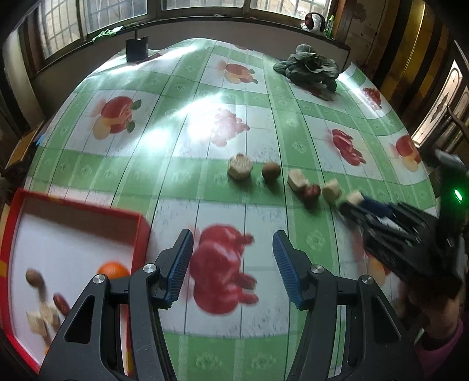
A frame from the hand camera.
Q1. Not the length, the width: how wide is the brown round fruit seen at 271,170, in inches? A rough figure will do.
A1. 1

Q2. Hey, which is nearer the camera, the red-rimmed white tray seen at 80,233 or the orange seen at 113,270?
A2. orange

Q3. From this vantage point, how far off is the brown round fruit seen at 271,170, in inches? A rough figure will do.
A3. 8

